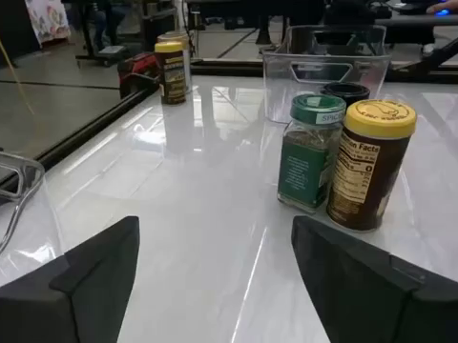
<question>For a narrow frame that holds only half the photo, left or right, which half should go in so the green-lidded jar near (312, 133) is excluded?</question>
<answer>Left.</answer>
<question>Suppose the green lid were carried across to the other side of the gripper. Would the gripper then be to the right of it, as the camera sees it?</question>
<answer>Yes.</answer>
